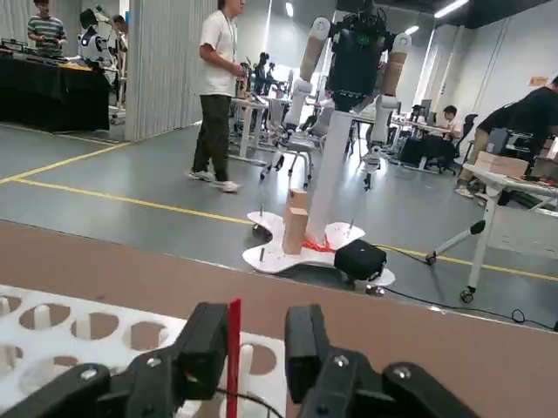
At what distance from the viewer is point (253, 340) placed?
0.195 meters

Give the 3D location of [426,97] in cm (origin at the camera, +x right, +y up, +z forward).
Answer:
(301.0, 238.2, 695.8)

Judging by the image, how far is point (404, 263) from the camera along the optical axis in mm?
2353

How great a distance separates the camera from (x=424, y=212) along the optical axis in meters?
3.639

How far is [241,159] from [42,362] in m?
4.387

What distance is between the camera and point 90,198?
244.1 centimetres

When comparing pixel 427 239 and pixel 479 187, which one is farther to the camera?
pixel 479 187

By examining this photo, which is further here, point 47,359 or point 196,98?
point 196,98

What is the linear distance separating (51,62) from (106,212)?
2999 mm

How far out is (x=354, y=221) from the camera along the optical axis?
299.8cm

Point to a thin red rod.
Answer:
[233,335]

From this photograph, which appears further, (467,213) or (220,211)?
(467,213)

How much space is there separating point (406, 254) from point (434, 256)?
0.638 feet

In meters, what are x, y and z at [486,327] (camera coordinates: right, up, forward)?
(0.260, -0.146, 0.424)

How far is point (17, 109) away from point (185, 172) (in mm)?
2405

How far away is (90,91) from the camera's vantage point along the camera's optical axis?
4195 mm

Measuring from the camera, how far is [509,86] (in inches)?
236.57

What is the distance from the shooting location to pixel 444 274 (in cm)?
230.1
